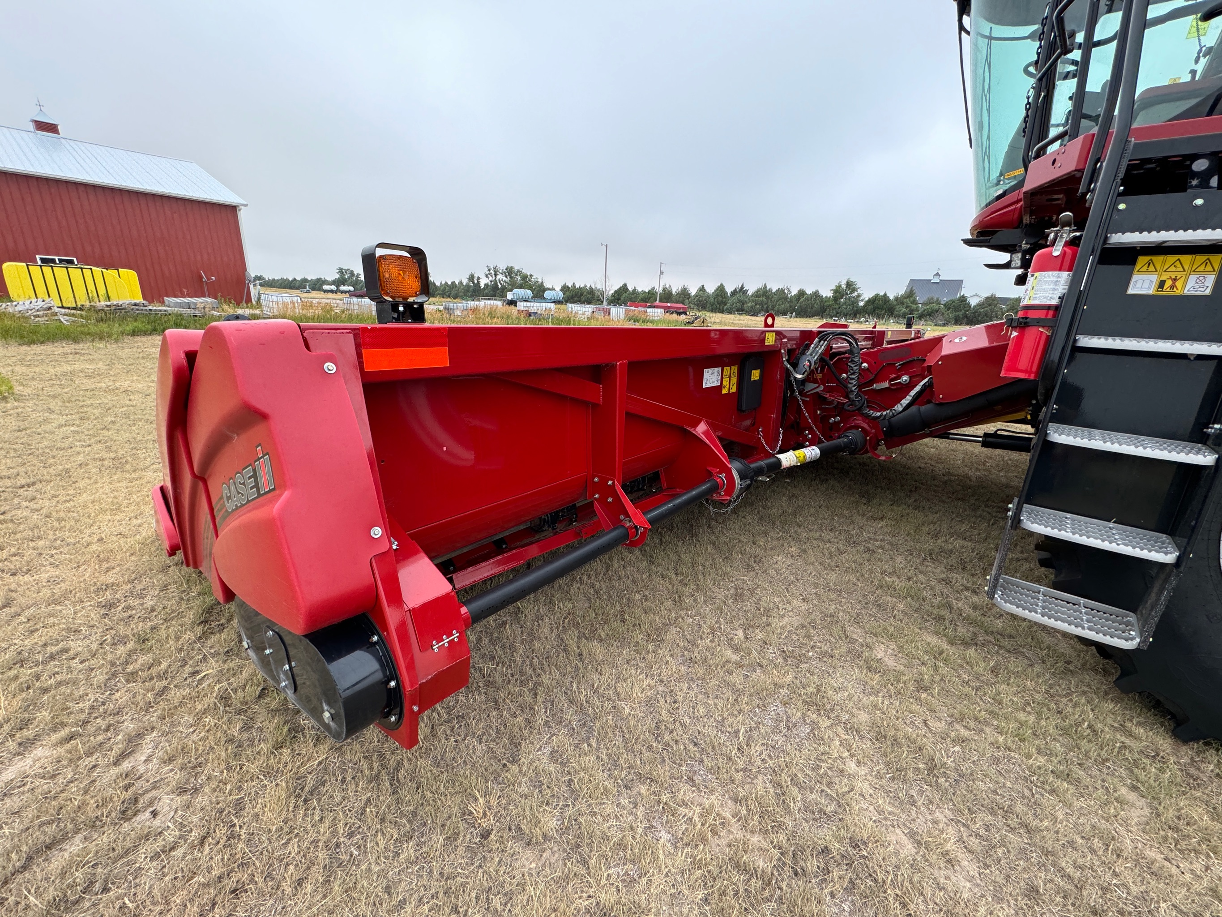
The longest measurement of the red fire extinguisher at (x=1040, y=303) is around 0.54 m.
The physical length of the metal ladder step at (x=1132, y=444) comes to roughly 0.49 m.
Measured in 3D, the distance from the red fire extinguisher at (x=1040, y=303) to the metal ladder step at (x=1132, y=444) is 0.49 m.
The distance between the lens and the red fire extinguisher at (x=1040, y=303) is 1.88 m.
